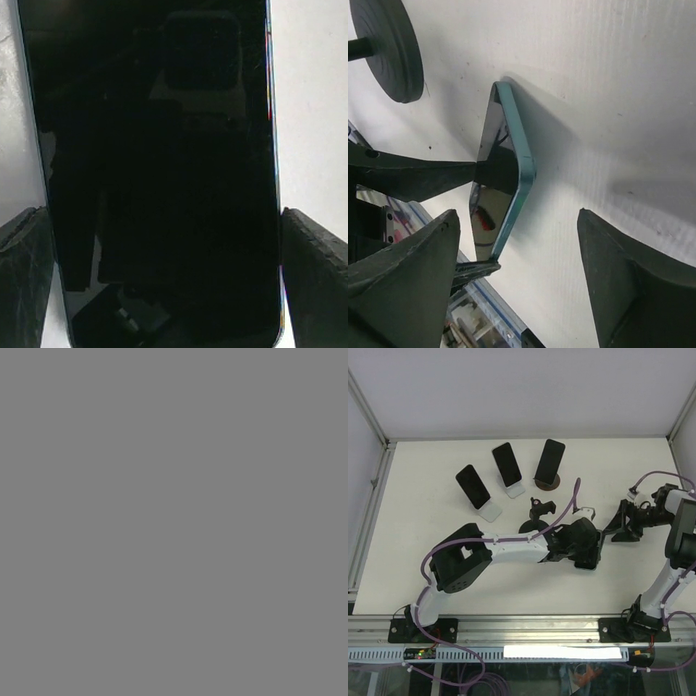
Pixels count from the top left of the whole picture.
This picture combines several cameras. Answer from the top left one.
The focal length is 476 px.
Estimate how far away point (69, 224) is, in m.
0.155
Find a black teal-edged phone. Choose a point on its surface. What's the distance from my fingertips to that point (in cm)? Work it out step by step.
Where the fingertips would meet: pixel (168, 217), depth ~ 14.9 cm
Black teal-edged phone: pixel (152, 110), depth ~ 15.1 cm
Ahead = object depth - fingertip depth = 15.1 - 14.9 = 0.2 cm
Right of the fingertips ~ -0.5 cm
Down from the fingertips ~ -3.3 cm
Straight-line distance = sqrt(ahead**2 + right**2 + down**2) = sqrt(0.2**2 + (-0.5)**2 + (-3.3)**2) = 3.3 cm
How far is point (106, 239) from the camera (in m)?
0.158
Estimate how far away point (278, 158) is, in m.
0.188
